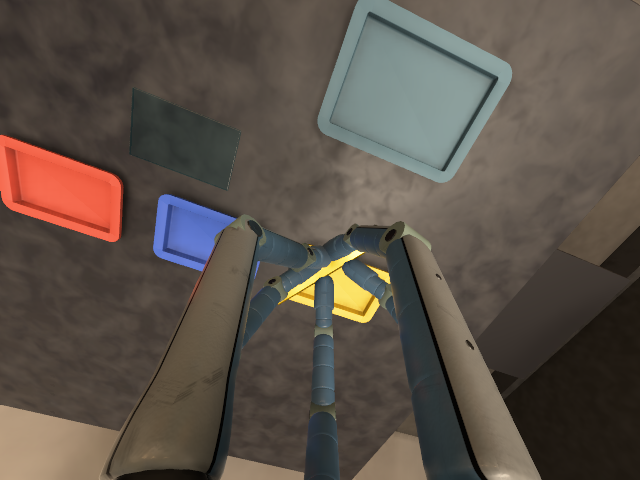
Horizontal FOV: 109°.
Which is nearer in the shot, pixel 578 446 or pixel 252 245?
pixel 252 245

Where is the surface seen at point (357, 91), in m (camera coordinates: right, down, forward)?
(0.043, -0.171, 0.266)

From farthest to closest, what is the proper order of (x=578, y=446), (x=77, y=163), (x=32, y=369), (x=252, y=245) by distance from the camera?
(x=578, y=446)
(x=32, y=369)
(x=77, y=163)
(x=252, y=245)

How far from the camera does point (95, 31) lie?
0.823ft

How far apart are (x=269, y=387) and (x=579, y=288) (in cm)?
95.3

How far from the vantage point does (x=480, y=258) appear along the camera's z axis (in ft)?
1.149

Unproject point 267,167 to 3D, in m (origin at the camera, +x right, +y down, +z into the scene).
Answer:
(-0.069, -0.095, 0.304)

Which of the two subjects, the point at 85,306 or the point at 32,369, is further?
the point at 32,369

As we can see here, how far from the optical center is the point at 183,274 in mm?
372

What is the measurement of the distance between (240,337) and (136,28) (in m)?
0.365

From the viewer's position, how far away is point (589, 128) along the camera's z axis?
27.9 cm

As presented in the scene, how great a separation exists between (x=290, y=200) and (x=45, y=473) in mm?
1817

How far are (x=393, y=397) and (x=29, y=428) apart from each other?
1.852 metres

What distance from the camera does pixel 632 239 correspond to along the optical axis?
1137 mm

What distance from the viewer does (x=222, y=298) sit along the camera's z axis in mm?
55

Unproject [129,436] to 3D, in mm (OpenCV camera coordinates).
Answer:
(-27, 28, 33)

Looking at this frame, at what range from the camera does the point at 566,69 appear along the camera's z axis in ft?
0.841

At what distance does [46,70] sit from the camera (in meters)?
0.266

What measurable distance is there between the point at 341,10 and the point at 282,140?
0.142 metres

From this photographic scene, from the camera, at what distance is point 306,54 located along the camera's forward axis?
0.838 ft

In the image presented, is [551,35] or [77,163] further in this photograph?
[77,163]

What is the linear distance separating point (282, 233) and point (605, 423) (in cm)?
174.6

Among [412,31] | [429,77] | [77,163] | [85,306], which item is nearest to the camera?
[412,31]
